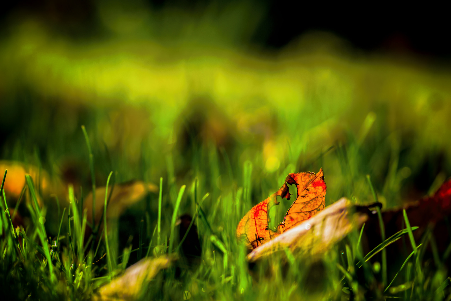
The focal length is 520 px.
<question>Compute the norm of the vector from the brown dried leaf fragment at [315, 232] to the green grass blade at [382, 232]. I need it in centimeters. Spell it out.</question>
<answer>Four centimetres.</answer>
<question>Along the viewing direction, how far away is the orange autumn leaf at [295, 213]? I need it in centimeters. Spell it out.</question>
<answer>Twenty-four centimetres.</answer>
